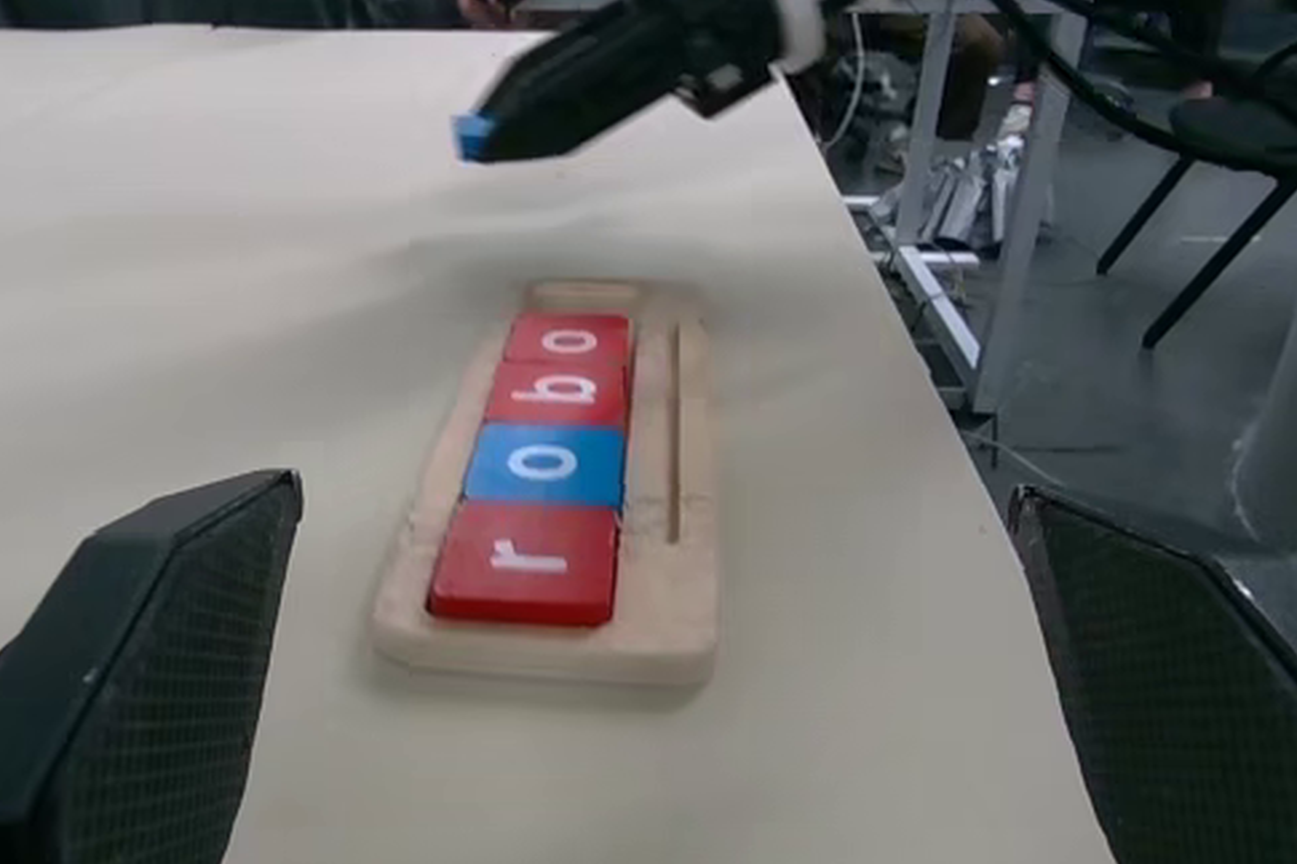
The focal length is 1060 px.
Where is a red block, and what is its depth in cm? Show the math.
Position in the image: (517, 563)
Edges: (439, 559), (612, 569)
Span in pixels = √((612 - 439)² + (569 - 559)²) = 173 px
Real span ≈ 3.0 cm
Distance from the camera = focal length · real span / span in pixels = 1060 · 3.0 / 173 = 18.4 cm
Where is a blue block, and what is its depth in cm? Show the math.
Position in the image: (522, 461)
Edges: (474, 459), (620, 469)
Span in pixels = √((620 - 474)² + (469 - 459)²) = 146 px
Real span ≈ 3.0 cm
Distance from the camera = focal length · real span / span in pixels = 1060 · 3.0 / 146 = 21.8 cm
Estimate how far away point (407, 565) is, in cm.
18.8
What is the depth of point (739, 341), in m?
0.29
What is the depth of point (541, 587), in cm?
17.6
